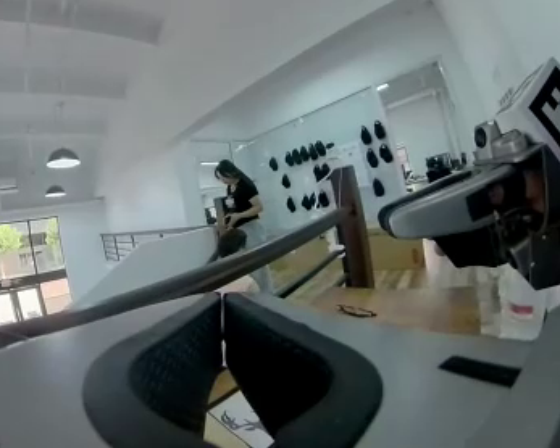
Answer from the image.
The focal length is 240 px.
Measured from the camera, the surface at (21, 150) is 327.0 centimetres away.
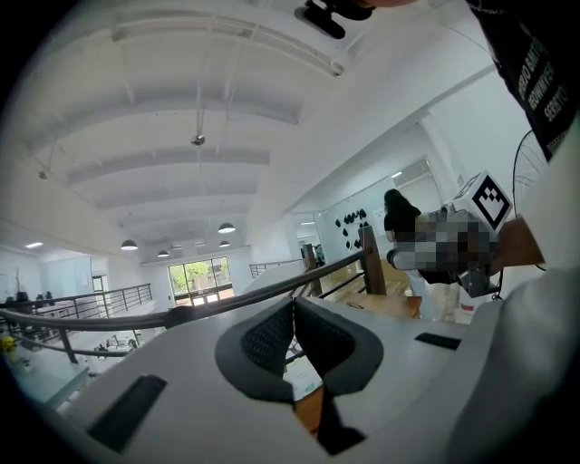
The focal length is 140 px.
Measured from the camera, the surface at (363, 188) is 332.2 centimetres away.
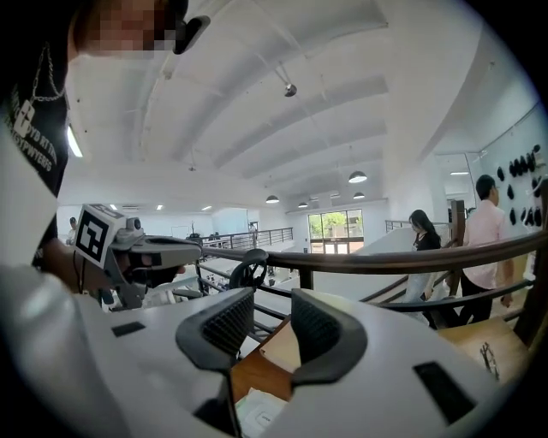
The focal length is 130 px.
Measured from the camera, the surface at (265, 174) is 507.9 centimetres away.
